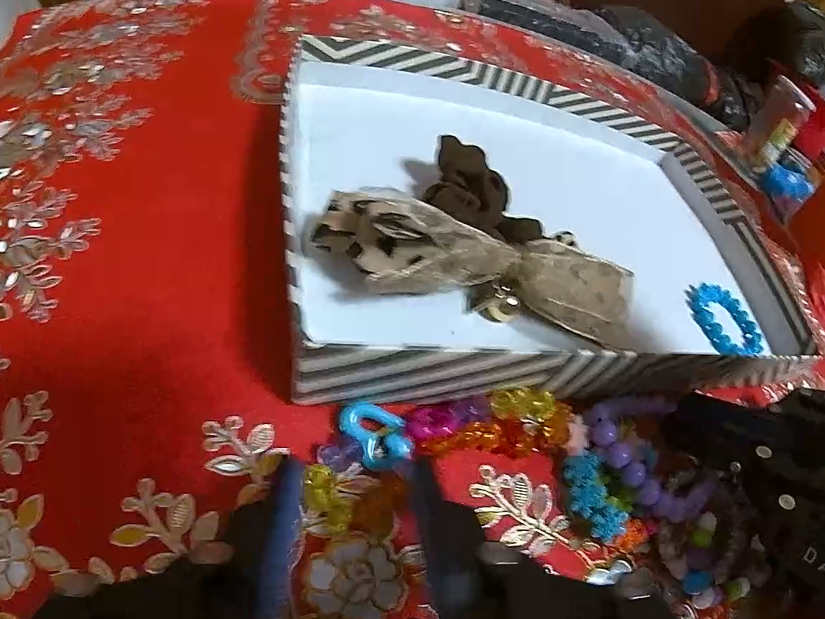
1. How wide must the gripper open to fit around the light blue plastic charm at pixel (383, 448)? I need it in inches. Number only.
0.6
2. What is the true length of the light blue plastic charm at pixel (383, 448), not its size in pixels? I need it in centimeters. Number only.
2.2
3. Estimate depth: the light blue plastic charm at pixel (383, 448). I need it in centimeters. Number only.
13.4
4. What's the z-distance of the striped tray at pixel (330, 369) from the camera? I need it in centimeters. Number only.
11.9
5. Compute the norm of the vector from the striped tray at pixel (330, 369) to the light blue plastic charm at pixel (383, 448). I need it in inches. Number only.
1.3
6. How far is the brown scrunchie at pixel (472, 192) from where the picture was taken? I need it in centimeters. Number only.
18.4
